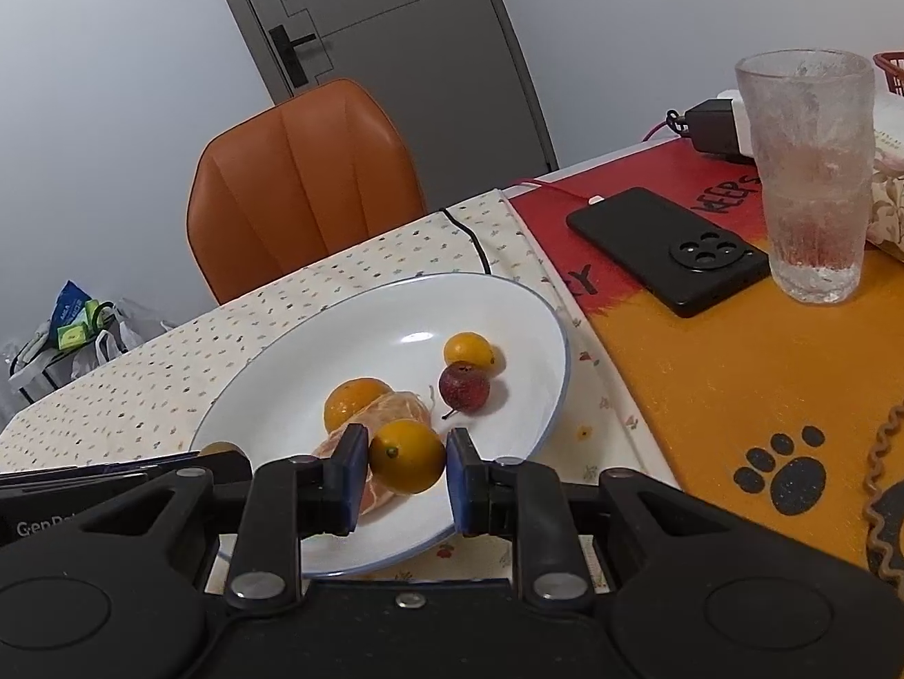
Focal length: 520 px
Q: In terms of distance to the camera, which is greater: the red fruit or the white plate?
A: the white plate
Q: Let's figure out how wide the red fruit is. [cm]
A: about 2.6 centimeters
